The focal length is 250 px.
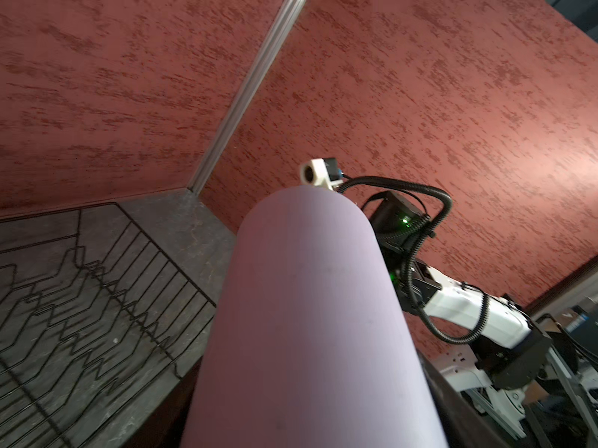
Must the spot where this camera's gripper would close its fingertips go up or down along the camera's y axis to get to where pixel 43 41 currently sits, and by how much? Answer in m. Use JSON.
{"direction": "up", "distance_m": 0.285}

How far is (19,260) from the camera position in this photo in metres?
0.436

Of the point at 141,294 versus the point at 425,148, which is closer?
the point at 141,294

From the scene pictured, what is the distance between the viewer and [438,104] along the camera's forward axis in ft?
2.111

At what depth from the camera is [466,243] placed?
27.37 inches

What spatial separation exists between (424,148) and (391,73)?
0.205 meters

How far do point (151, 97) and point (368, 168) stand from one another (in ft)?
1.843

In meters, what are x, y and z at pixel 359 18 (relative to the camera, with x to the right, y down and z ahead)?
(0.161, -0.510, 0.658)

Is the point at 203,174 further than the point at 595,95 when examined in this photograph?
Yes

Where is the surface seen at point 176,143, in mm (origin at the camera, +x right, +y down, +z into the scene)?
(-339, -210, 714)

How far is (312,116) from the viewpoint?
29.64 inches

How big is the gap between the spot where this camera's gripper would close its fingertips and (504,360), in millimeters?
473

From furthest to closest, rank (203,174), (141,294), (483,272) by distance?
(203,174)
(483,272)
(141,294)

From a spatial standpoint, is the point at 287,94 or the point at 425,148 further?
the point at 287,94

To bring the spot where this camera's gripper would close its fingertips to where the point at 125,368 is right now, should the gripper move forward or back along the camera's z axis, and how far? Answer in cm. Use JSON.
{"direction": "forward", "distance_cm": 32.5}

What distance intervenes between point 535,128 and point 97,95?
943 mm

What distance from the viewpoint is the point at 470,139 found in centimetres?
63.8

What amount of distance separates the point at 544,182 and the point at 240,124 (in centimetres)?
86.2

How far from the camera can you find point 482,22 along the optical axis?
1.898 ft

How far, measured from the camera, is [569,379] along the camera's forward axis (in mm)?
604

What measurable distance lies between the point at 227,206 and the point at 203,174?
0.130 metres

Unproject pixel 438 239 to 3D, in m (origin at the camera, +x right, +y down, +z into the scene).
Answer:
(0.405, 0.041, 0.717)

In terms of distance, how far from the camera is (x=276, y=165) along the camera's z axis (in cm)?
82.3

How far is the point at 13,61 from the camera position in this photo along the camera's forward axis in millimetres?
350

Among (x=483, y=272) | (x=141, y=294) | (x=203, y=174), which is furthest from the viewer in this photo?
(x=203, y=174)

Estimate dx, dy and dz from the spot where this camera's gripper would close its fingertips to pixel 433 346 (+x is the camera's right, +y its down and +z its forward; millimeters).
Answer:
(427, 314, 695)

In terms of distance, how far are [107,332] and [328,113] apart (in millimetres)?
693
